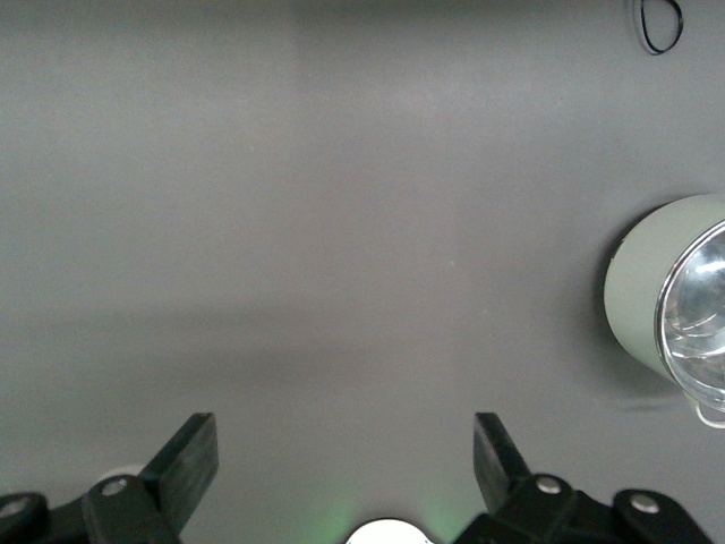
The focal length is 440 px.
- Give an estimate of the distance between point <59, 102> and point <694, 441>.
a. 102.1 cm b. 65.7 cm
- a. 102.1 cm
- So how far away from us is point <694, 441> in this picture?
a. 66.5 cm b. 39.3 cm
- a. 66.5 cm
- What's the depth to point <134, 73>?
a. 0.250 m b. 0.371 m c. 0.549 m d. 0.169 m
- c. 0.549 m
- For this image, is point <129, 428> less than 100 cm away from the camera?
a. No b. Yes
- b. Yes
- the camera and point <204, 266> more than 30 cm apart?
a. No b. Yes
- b. Yes
